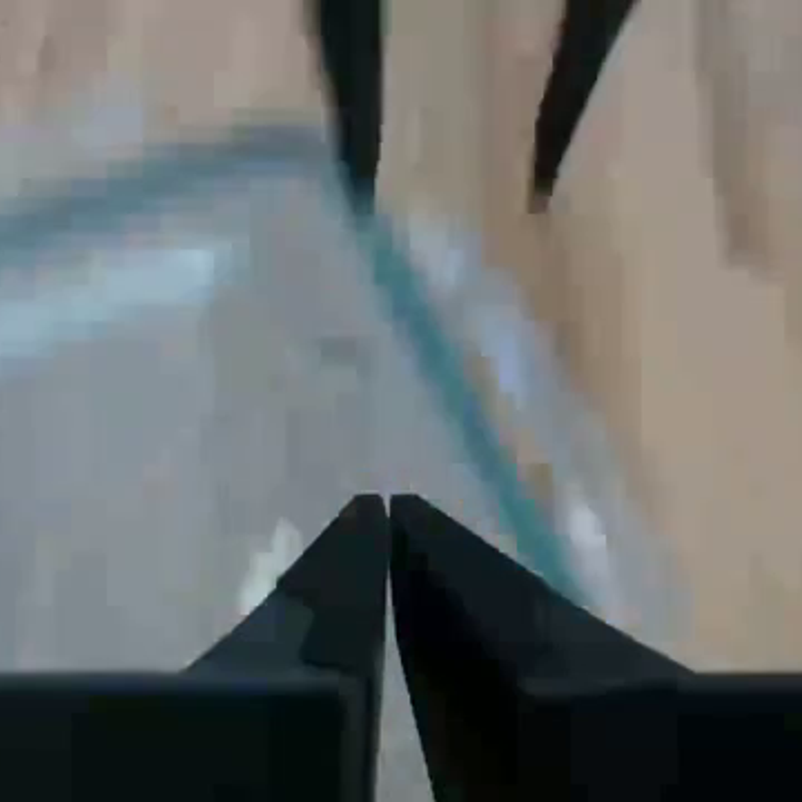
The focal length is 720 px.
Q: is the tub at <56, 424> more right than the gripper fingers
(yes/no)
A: No
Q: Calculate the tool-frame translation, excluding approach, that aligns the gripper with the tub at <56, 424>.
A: Left by 102 mm, down by 33 mm
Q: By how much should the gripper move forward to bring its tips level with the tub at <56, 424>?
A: 129 mm
